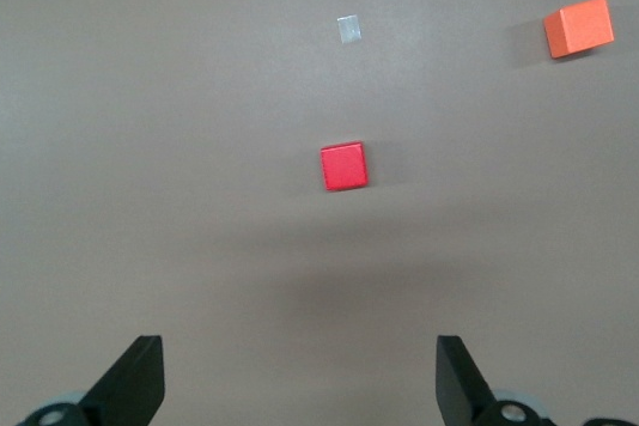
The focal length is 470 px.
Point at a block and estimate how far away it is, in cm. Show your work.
Pixel: (578, 28)
Opposite edges: (573, 5), (585, 49)
Apparent size = √((585 - 573)² + (49 - 5)²) = 46 px
Actual size ≈ 5.0 cm
Distance = focal length · actual size / apparent size = 470 · 5.0 / 46 = 51.1 cm
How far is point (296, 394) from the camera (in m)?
0.612
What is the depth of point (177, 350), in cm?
61.7
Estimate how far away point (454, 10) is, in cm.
54.3
